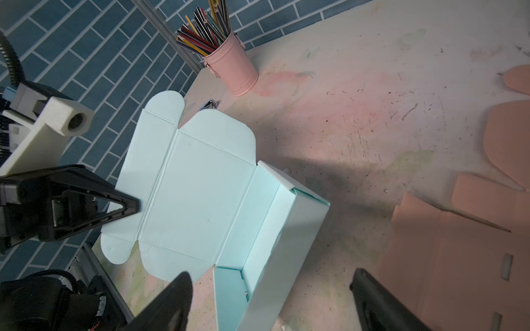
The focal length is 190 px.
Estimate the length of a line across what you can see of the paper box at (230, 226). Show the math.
Real size ≈ 22.1 cm
Edges: (120, 173), (302, 261)
Size in pixels = √((302 - 120)² + (261 - 173)²) = 202 px
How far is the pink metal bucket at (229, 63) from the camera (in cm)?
45.3
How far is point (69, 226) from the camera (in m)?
0.197
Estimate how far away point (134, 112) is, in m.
0.668
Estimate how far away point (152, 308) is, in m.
0.070
